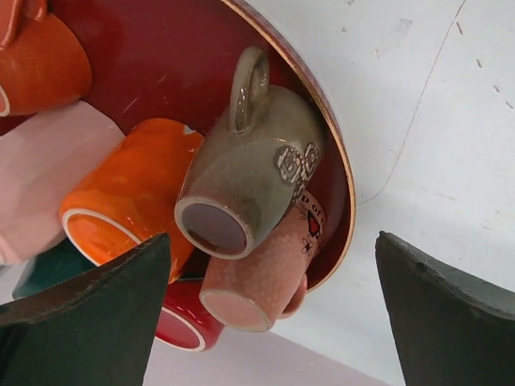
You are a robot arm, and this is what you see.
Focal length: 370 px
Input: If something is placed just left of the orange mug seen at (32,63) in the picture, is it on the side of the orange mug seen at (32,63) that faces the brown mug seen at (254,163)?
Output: no
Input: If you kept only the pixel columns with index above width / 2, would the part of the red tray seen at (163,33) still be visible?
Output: no
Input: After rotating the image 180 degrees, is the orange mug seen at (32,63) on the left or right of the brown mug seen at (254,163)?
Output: right
